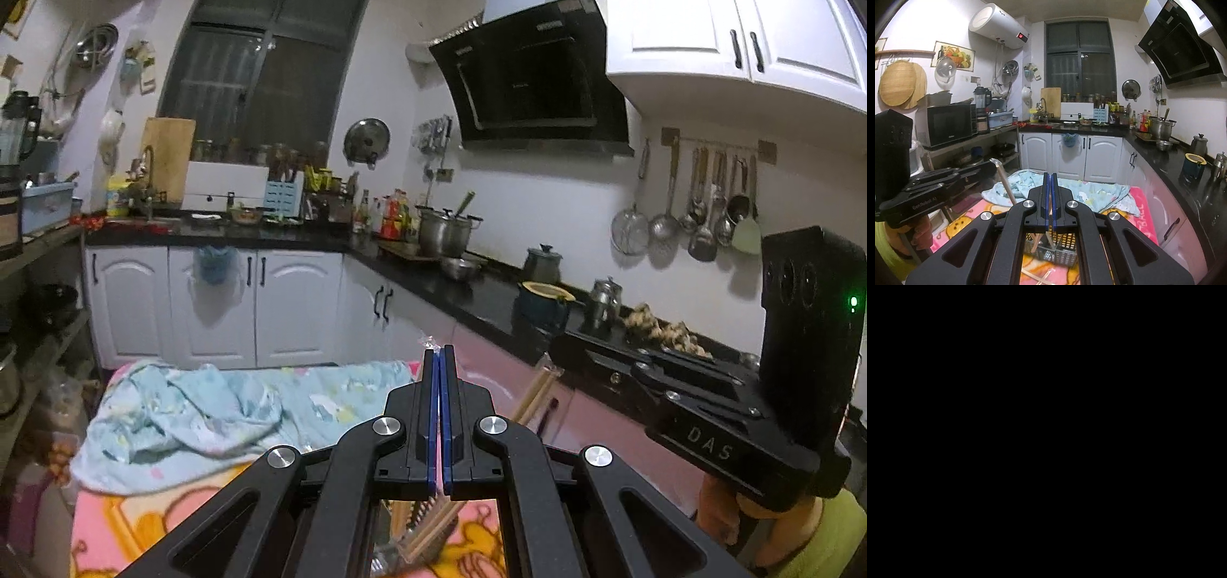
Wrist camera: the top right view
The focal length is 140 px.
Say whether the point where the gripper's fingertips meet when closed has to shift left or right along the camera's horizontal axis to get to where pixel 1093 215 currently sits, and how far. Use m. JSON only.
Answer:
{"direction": "right", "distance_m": 0.023}

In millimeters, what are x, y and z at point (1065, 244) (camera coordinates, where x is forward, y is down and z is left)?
(328, 312, -47)

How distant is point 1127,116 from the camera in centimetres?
162.9

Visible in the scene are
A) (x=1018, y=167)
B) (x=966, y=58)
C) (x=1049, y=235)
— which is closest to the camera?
(x=1049, y=235)

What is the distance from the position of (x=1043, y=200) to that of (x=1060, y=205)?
0.47 inches

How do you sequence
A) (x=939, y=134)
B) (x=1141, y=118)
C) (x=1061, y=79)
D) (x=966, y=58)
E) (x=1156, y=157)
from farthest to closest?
(x=1061, y=79)
(x=1141, y=118)
(x=966, y=58)
(x=939, y=134)
(x=1156, y=157)

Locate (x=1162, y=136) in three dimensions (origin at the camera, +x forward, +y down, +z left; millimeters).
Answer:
(850, -69, -949)

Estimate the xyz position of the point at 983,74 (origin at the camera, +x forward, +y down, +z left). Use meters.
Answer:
(1.379, -0.873, 0.821)

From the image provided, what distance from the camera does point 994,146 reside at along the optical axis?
5.363 feet

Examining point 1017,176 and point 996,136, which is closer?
point 1017,176

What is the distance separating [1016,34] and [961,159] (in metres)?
1.597

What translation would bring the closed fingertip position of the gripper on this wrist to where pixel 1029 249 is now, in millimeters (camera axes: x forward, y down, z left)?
(168, 269, 59)

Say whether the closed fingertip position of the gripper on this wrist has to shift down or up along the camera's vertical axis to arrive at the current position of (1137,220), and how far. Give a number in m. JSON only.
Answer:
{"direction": "down", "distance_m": 0.283}

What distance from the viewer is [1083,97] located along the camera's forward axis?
1.909m

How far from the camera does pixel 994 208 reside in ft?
1.740

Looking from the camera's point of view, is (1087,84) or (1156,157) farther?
(1087,84)

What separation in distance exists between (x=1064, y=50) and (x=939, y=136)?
84.63 inches

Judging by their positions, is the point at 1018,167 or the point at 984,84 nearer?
the point at 984,84

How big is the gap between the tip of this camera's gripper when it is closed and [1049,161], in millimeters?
1547

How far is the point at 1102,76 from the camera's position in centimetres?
177.3

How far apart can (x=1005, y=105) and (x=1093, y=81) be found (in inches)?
52.96

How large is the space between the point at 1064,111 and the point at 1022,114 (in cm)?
62.0

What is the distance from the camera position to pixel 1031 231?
0.216ft

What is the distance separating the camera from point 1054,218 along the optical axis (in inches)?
2.77

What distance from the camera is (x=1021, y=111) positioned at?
6.196 feet

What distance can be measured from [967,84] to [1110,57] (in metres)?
2.032

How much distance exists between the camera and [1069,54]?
187.3cm
